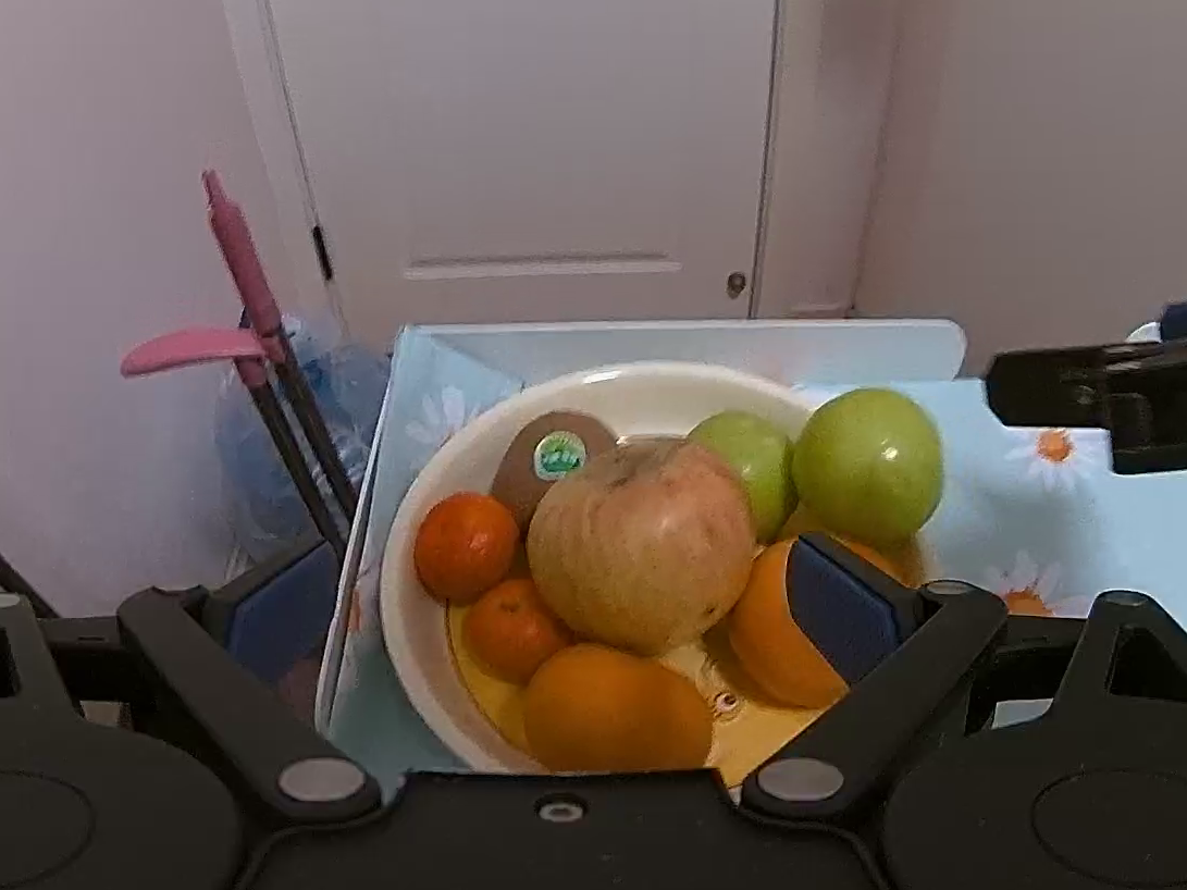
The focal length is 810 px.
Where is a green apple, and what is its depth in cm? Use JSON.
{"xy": [865, 460], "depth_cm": 26.0}
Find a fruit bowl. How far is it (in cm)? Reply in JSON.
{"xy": [659, 396], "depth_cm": 35.3}
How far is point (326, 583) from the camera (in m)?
0.134
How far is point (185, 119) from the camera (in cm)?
100.4
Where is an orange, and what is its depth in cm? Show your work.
Pixel: (466, 539)
Opposite edges: (424, 586), (504, 506)
Apparent size = √((504 - 424)² + (586 - 506)²) = 113 px
Actual size ≈ 4.1 cm
Depth = focal length × actual size / apparent size = 810 × 4.1 / 113 = 29.4 cm
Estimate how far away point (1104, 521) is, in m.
0.312
